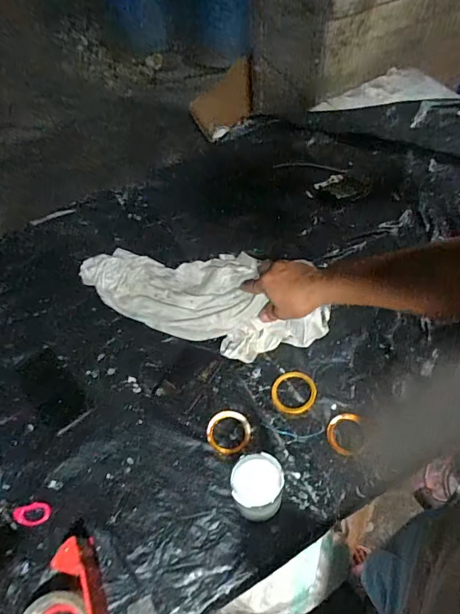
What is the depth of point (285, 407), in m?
0.717
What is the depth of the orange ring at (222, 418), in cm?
68.4
